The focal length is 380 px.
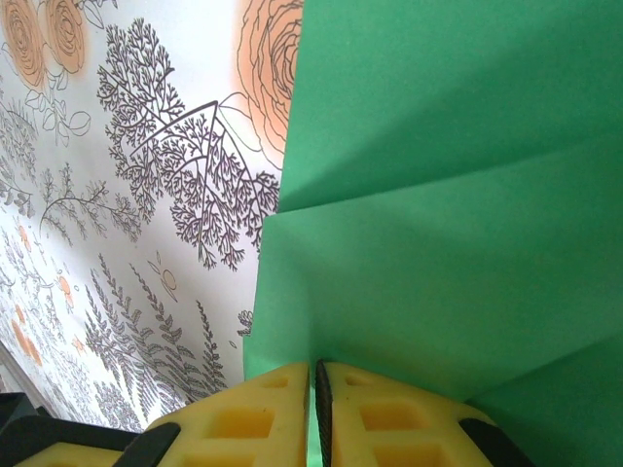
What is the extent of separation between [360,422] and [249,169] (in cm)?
5.7

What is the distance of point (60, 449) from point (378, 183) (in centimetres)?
11.1

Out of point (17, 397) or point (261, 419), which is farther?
point (17, 397)

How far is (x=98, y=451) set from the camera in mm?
104

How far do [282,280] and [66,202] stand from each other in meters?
0.142

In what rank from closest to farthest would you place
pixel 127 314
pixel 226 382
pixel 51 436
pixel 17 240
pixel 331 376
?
pixel 331 376
pixel 51 436
pixel 226 382
pixel 127 314
pixel 17 240

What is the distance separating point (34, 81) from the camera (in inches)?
6.09

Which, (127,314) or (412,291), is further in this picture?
(127,314)

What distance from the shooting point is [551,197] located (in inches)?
1.86

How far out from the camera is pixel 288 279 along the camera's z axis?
3.22 inches

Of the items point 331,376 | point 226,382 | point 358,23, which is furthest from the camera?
point 226,382

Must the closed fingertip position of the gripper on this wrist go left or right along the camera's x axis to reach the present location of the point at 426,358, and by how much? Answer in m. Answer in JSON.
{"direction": "right", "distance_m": 0.019}

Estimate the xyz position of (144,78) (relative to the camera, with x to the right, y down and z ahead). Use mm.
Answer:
(-47, -43, 104)

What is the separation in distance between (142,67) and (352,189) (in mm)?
76

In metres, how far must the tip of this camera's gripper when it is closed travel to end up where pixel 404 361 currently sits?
0.029

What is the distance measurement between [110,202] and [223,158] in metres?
0.074

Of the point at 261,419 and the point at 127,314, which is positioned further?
the point at 127,314

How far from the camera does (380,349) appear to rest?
0.074 metres

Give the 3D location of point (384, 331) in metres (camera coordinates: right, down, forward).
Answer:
(0.013, 0.018, 0.071)

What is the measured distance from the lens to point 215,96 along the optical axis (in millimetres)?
88

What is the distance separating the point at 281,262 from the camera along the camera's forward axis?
0.265 ft

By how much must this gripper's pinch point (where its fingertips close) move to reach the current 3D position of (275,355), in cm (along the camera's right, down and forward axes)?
(-1.1, -0.4, 0.4)

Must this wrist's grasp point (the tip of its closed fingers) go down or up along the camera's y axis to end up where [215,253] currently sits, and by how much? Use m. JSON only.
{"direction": "up", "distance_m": 0.030}

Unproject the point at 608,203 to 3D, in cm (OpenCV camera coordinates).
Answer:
(3.5, -0.3, 4.4)

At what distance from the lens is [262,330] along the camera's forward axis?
96 mm

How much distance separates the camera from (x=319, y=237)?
0.072m
